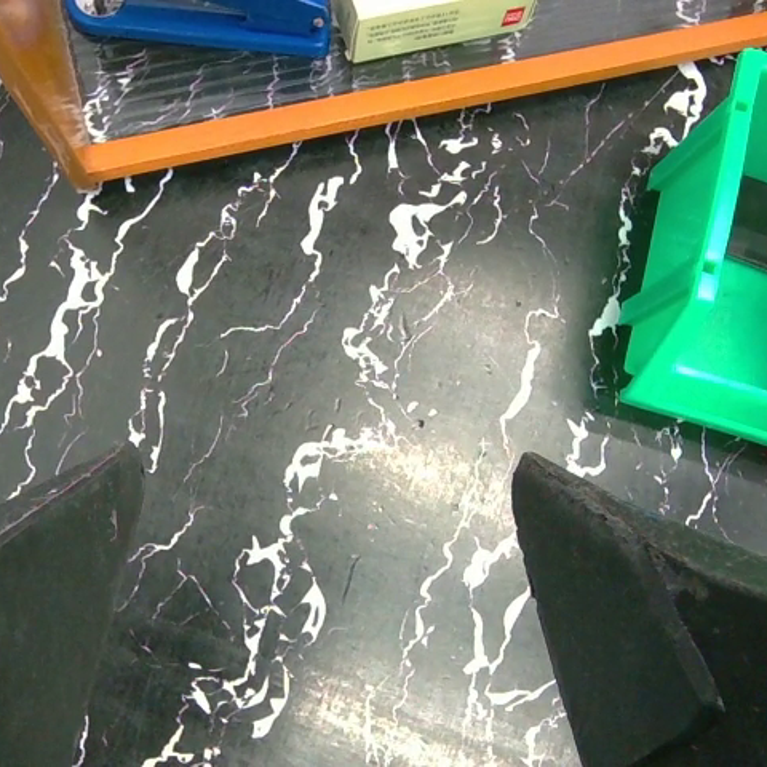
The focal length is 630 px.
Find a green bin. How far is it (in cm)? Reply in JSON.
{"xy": [743, 339], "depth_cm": 36.0}
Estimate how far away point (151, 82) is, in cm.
37.0
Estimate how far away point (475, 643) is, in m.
0.32
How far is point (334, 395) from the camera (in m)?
0.34
